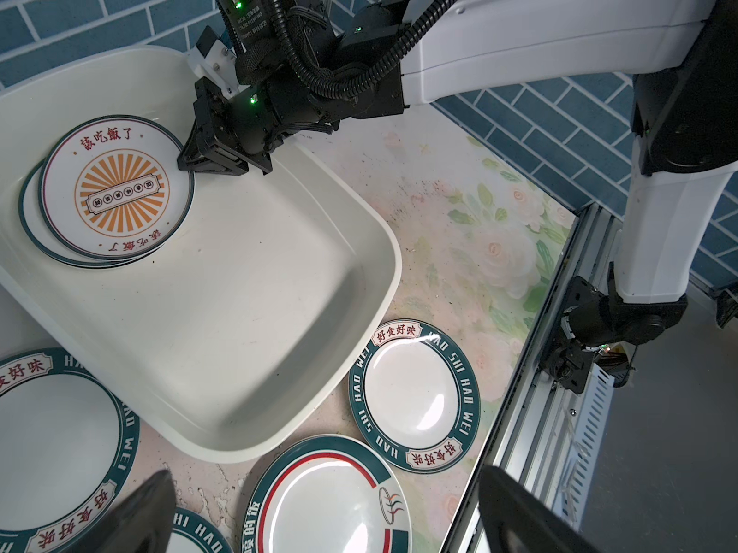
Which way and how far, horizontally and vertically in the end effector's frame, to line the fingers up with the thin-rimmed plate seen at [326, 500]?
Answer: Right: 0.2 inches, then down: 10.0 inches.
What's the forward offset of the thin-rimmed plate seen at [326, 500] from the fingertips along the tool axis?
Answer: About 6.2 inches.
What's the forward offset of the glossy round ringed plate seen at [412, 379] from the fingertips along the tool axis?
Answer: About 10.7 inches.
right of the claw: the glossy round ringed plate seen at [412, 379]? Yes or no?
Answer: Yes.
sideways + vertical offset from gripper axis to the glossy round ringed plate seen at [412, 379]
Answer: Right: 4.9 inches, then down: 7.5 inches.
